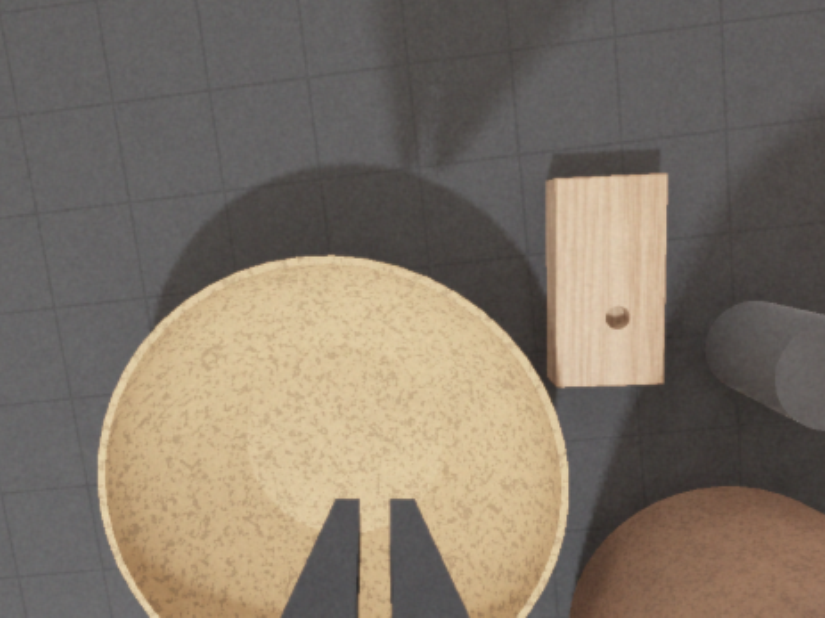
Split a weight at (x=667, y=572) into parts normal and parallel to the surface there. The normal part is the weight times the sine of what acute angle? Around 5°
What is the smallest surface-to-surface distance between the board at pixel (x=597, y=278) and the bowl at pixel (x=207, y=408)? Around 1.6 cm
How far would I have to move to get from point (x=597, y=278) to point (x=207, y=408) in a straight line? Around 12.6 cm
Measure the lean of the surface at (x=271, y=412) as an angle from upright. Around 90°
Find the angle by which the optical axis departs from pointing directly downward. Around 9°
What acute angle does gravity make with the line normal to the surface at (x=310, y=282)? Around 55°
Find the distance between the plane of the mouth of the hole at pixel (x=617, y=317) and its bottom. Around 0.5 cm
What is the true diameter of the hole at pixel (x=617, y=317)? Around 0.7 cm
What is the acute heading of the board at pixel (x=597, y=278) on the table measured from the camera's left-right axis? Around 88°
